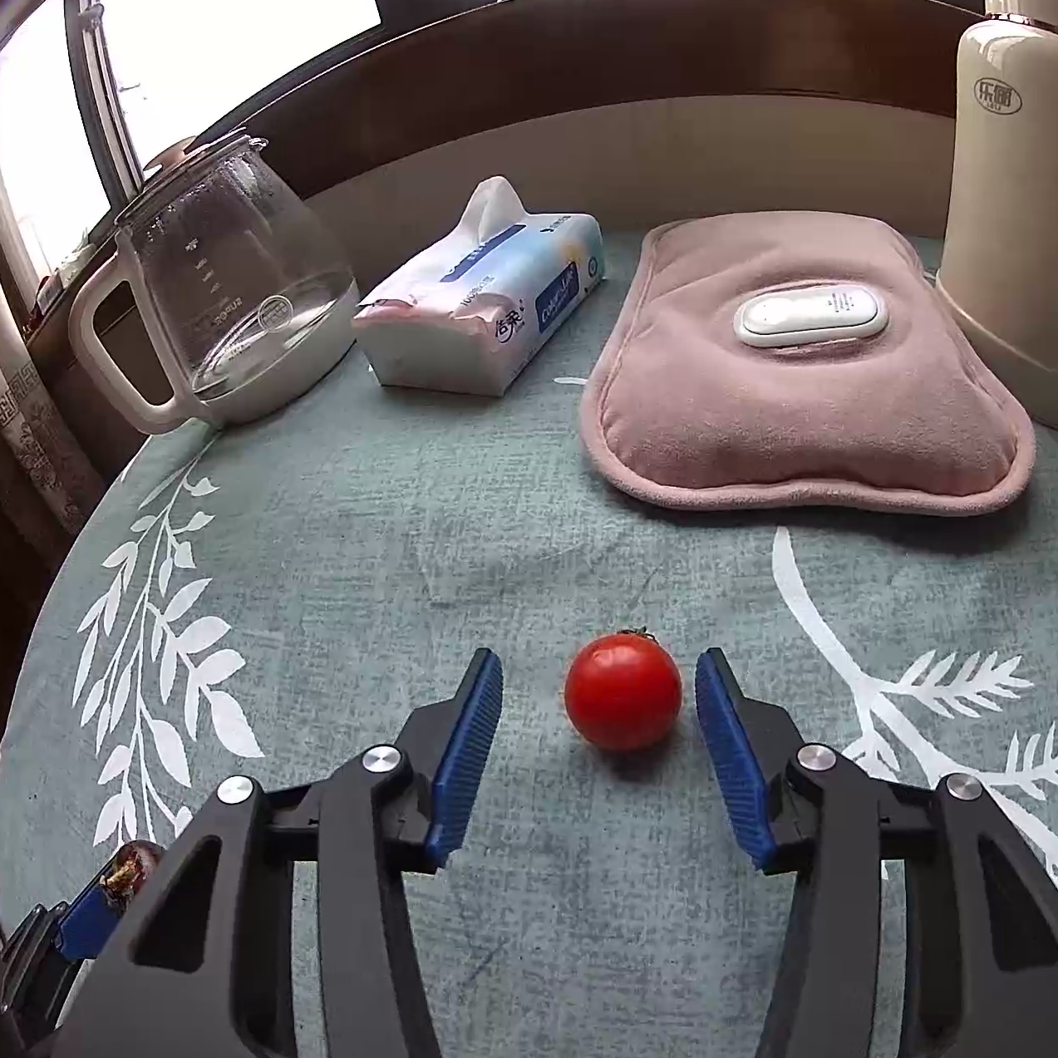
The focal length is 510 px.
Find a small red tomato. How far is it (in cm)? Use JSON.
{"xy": [623, 694], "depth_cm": 11.4}
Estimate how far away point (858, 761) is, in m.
0.108
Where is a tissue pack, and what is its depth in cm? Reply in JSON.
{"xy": [484, 297], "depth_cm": 21.0}
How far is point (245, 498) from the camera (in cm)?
22.5
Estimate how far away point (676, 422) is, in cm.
16.6
